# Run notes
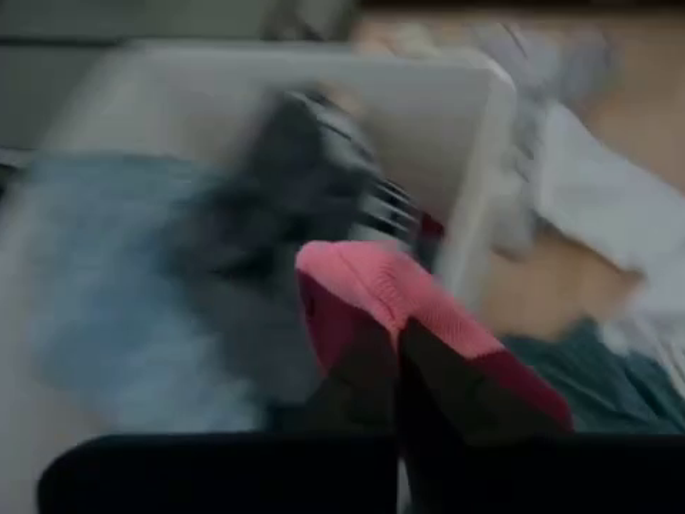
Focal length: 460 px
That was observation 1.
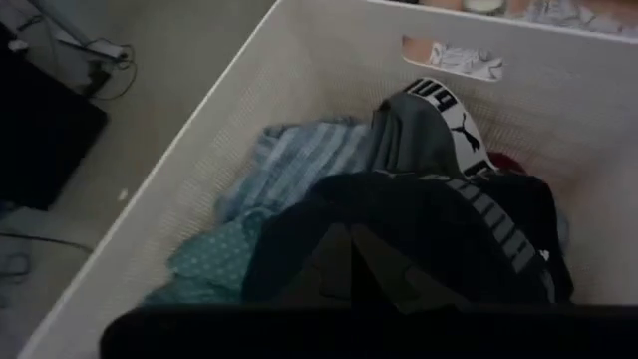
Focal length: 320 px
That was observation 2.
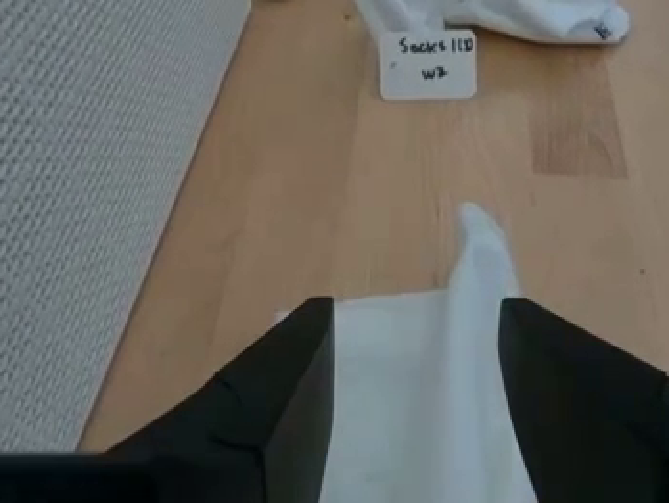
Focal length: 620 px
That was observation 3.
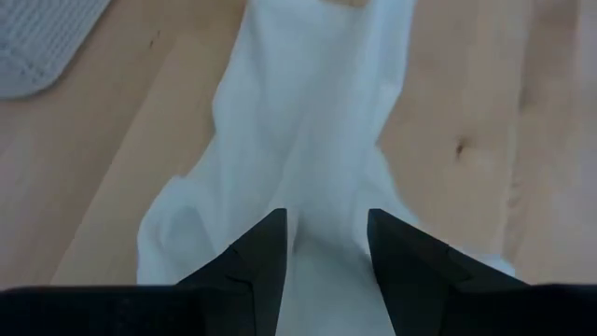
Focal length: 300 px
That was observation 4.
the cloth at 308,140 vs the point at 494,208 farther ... the point at 494,208
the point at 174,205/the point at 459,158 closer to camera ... the point at 174,205
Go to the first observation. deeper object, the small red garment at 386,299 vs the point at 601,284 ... the point at 601,284
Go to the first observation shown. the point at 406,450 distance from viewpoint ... 90 mm
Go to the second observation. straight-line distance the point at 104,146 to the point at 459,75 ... 1910 mm
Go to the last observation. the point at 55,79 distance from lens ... 137 mm
